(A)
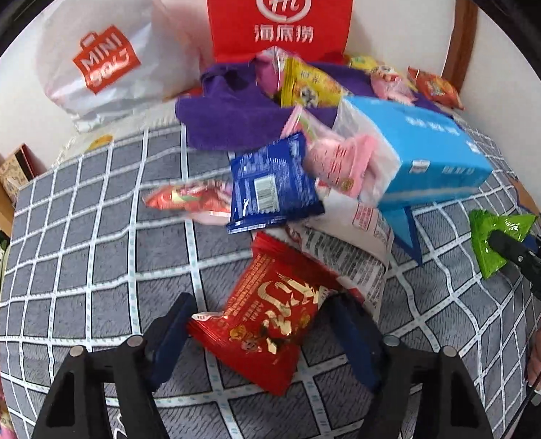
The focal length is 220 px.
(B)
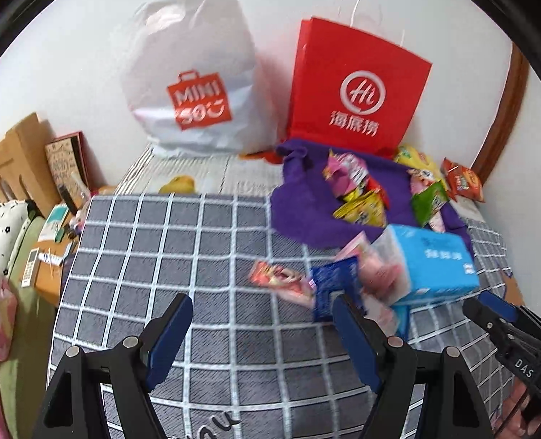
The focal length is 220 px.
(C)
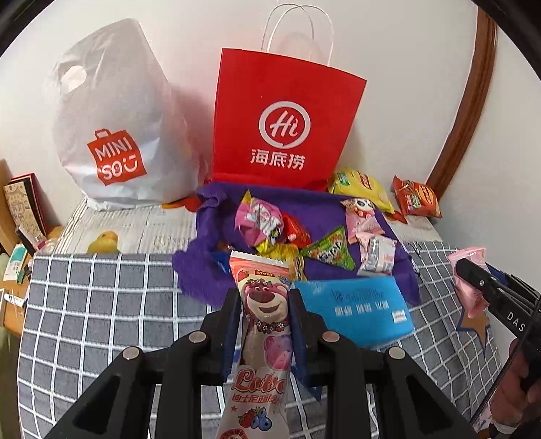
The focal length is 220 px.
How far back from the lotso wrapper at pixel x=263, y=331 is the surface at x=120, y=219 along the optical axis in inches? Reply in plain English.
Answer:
Along the optical axis, the surface at x=120, y=219 is offset behind the lotso wrapper at pixel x=263, y=331 by 9.1 in.
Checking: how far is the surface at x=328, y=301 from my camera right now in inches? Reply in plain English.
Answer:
From the lens, the surface at x=328, y=301 is about 8.6 in away.
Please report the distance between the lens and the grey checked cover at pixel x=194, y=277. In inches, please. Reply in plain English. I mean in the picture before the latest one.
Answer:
The distance from the camera to the grey checked cover at pixel x=194, y=277 is 8.5 in.
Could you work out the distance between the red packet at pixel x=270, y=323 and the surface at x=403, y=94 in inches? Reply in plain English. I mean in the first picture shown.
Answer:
From the red packet at pixel x=270, y=323 to the surface at x=403, y=94 it is 15.0 in.
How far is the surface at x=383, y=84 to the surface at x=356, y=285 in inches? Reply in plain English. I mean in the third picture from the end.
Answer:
The surface at x=383, y=84 and the surface at x=356, y=285 sit about 13.7 in from each other.
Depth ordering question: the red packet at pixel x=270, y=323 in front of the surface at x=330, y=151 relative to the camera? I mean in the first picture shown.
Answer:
yes
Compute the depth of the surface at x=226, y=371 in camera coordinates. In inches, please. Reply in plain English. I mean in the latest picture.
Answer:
The distance from the camera to the surface at x=226, y=371 is 2.4 in.
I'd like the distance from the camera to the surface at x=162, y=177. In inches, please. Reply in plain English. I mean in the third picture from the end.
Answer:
The surface at x=162, y=177 lies at roughly 6.7 in from the camera.
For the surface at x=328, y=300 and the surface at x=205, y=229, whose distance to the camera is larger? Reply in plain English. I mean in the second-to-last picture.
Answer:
Ranking the surface at x=328, y=300 and the surface at x=205, y=229 by depth, the farther comes out as the surface at x=205, y=229.
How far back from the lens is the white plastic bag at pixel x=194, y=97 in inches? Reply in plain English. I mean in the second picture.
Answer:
The white plastic bag at pixel x=194, y=97 is at a depth of 11.4 in.
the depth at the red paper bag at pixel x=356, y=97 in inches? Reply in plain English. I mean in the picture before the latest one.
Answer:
The scene depth at the red paper bag at pixel x=356, y=97 is 12.9 in.
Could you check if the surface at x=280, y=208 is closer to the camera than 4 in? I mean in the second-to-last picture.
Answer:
no
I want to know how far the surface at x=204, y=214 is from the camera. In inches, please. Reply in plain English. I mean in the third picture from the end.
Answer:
Looking through the camera, the surface at x=204, y=214 is about 5.6 in away.
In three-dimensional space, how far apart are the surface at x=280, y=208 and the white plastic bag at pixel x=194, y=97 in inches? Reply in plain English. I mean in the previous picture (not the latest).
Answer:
The estimated distance from the white plastic bag at pixel x=194, y=97 to the surface at x=280, y=208 is 8.7 in.
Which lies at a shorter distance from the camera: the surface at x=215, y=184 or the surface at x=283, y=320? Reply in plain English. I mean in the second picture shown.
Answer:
Weighing the surface at x=215, y=184 against the surface at x=283, y=320 for camera distance, the nearer is the surface at x=283, y=320.
